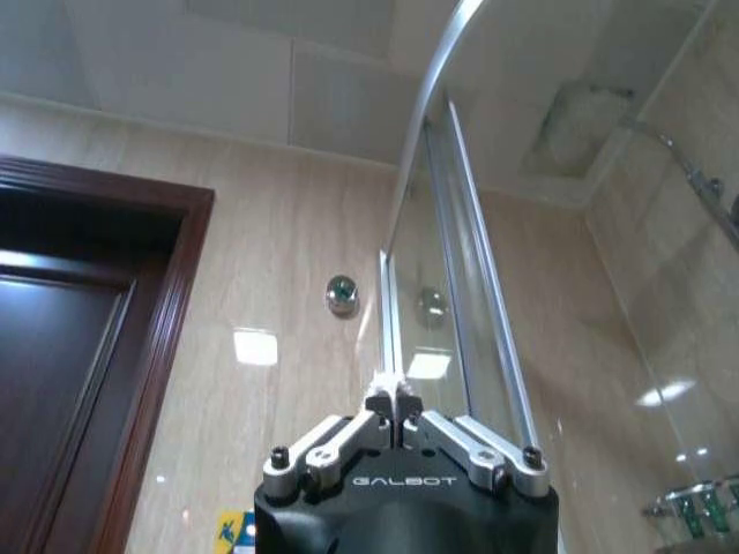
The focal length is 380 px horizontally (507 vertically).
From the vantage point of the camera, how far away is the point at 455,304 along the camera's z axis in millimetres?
602

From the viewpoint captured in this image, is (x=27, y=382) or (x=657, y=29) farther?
(x=657, y=29)

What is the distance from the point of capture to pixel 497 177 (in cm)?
138.7

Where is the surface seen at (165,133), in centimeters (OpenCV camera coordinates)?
(-69.3, -37.7, 125.5)

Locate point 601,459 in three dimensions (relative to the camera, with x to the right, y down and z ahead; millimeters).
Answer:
(602, 350, 982)

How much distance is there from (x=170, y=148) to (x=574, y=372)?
1.371m

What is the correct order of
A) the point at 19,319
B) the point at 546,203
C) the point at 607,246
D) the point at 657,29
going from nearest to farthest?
the point at 19,319
the point at 657,29
the point at 607,246
the point at 546,203

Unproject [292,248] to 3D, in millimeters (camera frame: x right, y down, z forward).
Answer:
(-242, -79, 1142)

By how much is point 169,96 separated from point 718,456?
1.715 meters

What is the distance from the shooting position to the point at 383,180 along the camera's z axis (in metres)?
1.395

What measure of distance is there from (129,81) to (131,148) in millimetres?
154

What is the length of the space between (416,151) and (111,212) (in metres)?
0.875

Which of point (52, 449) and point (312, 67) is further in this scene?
point (312, 67)

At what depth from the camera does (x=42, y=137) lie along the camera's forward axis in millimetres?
1133

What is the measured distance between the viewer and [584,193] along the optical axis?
142.8cm

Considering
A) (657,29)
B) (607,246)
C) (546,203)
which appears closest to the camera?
(657,29)

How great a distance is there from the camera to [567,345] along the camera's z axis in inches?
45.08

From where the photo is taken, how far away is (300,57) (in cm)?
116.9

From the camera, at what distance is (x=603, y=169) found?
4.463ft

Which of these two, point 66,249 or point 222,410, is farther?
point 66,249

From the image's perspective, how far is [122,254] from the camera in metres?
1.118

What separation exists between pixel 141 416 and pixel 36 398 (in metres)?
0.307

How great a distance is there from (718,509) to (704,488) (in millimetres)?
58
